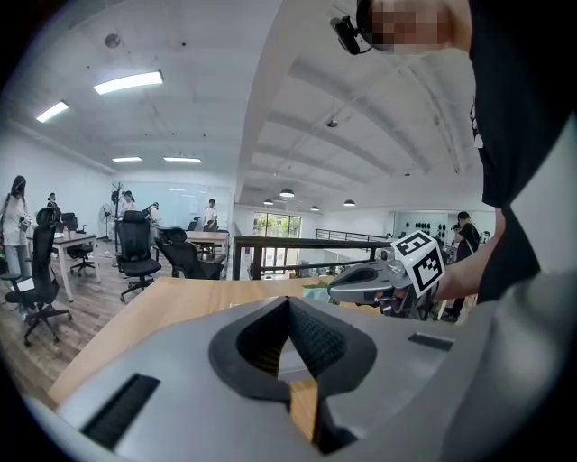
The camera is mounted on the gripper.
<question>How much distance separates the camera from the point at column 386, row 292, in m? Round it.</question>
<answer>0.18 meters</answer>
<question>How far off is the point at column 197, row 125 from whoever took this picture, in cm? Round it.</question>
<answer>302 centimeters</answer>
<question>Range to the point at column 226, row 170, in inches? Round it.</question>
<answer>202 inches</answer>
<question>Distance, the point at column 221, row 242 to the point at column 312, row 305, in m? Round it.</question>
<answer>2.60 meters</answer>
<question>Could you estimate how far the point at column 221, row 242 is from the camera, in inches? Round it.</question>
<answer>93 inches</answer>
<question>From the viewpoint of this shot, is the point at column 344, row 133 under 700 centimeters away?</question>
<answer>yes</answer>
